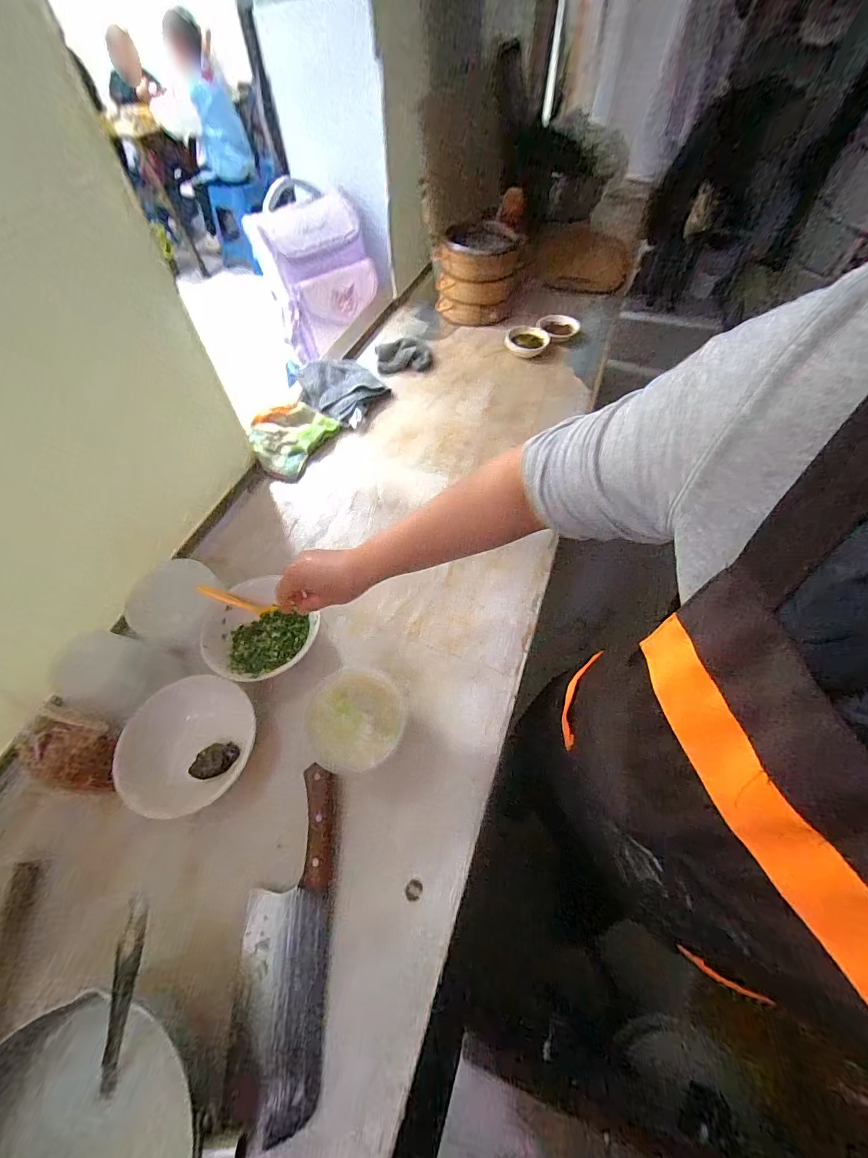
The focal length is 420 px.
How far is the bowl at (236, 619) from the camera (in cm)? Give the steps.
Edges: (278, 577), (202, 659)
True size ≈ 14.6 cm
Apparent size = sqrt((278 - 202)^2 + (659 - 577)^2) = 112 px
Distance from the camera = focal length * true size / apparent size = 420 * 14.6 / 112 = 54.8 cm
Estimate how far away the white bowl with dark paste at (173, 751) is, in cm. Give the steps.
Edges: (184, 677), (184, 817)
True size ≈ 15.8 cm
Apparent size = 817 - 677 = 140 px
Distance from the camera = focal length * true size / apparent size = 420 * 15.8 / 140 = 47.4 cm
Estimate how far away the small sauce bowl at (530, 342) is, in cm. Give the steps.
Edges: (504, 341), (551, 341)
True size ≈ 10.4 cm
Apparent size = 551 - 504 = 47 px
Distance from the camera = focal length * true size / apparent size = 420 * 10.4 / 47 = 92.9 cm
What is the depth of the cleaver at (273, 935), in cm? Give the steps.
Edges: (307, 769), (265, 1152)
True size ≈ 36.6 cm
Apparent size = sqrt((307 - 265)^2 + (1152 - 769)^2) = 385 px
Distance from the camera = focal length * true size / apparent size = 420 * 36.6 / 385 = 39.9 cm
